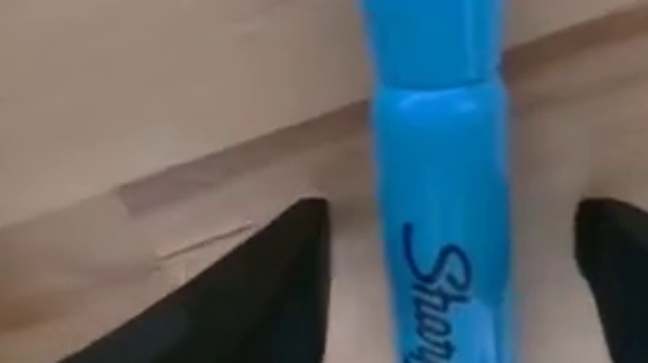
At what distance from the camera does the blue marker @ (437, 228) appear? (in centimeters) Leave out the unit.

9.1

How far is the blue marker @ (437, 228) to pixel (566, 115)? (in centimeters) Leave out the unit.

2.8

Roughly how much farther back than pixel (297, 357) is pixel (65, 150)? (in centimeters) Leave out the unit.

3.5

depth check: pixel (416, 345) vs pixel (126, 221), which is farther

pixel (126, 221)

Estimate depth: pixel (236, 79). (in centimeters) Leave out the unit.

10.9

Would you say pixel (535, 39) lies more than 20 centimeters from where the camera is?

nope

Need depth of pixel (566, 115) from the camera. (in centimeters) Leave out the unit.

10.4

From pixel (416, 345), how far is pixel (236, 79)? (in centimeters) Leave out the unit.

4.4

